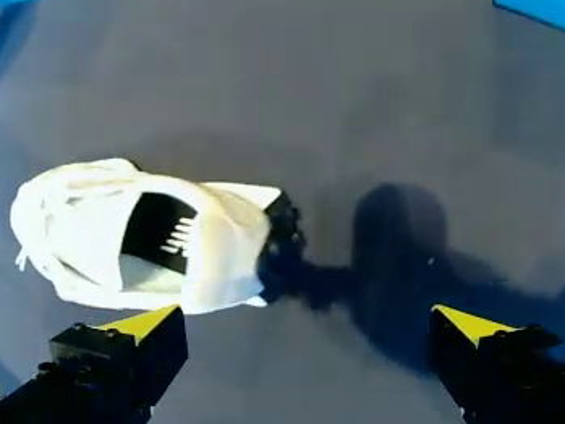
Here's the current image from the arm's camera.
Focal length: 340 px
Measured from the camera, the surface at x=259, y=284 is 192 mm away.
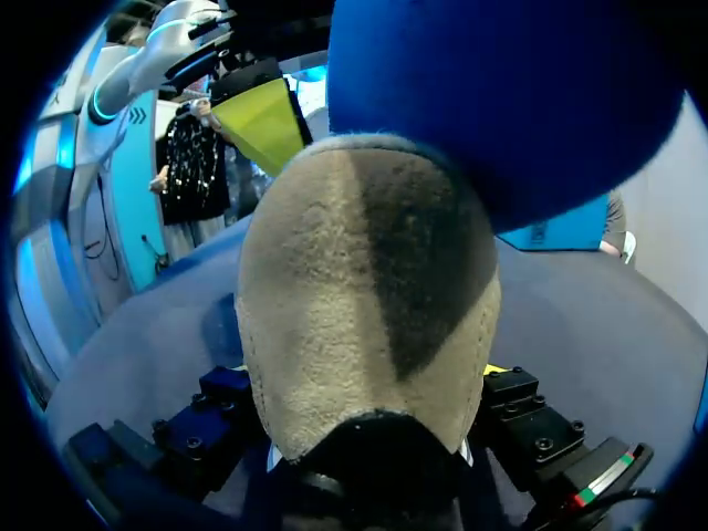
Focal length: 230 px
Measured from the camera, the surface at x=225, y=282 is 264 mm away.
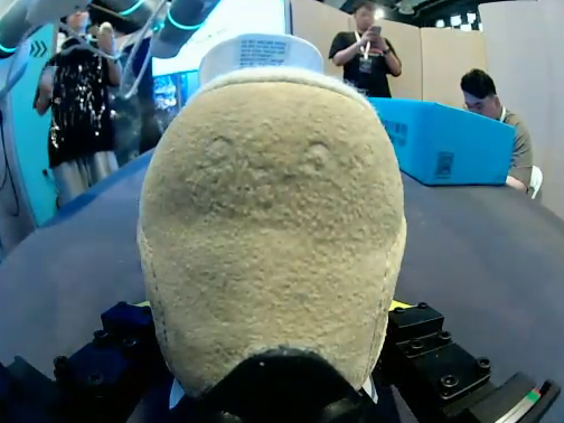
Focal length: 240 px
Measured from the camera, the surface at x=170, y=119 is 1886 mm away.
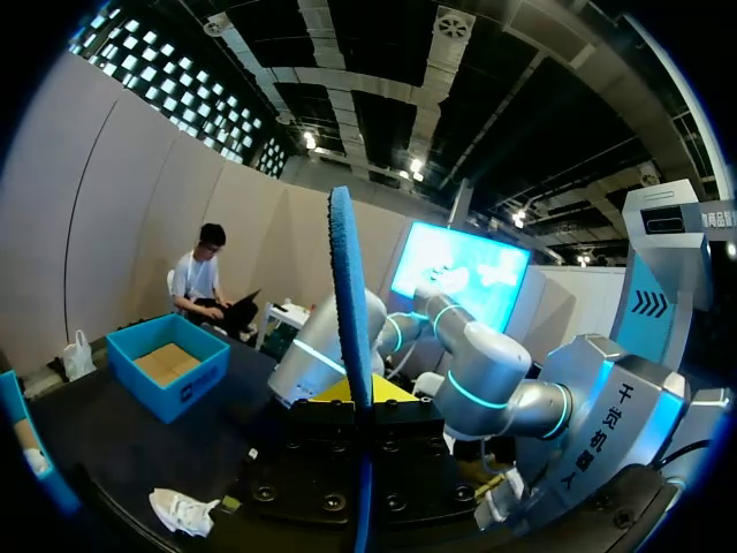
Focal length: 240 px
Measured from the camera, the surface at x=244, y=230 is 2460 mm away.
